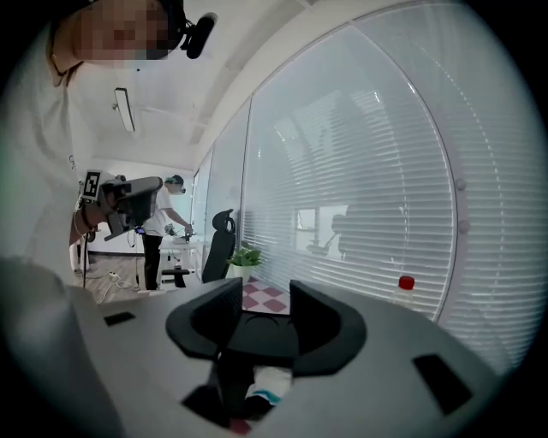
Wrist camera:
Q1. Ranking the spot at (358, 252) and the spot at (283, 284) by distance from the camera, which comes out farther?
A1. The spot at (283, 284).

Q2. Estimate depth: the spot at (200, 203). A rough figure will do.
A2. About 2247 millimeters.

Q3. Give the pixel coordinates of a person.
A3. (157, 231)

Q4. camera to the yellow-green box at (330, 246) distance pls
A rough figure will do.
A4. Not visible.

